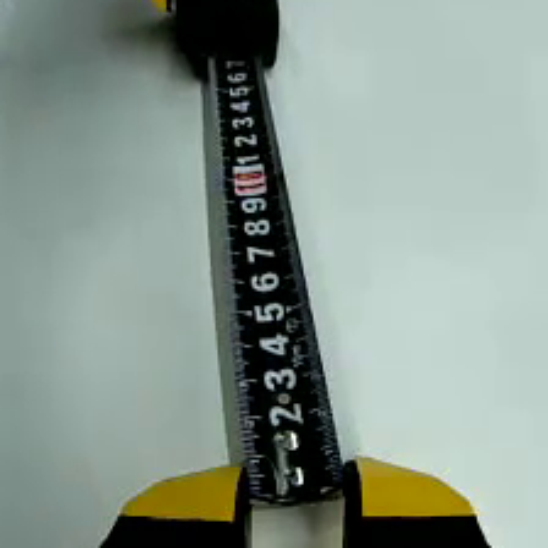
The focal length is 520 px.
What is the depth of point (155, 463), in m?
0.127
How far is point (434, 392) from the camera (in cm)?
13.8
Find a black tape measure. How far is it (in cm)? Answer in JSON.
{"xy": [280, 382], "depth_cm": 12.7}
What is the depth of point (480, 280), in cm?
16.0
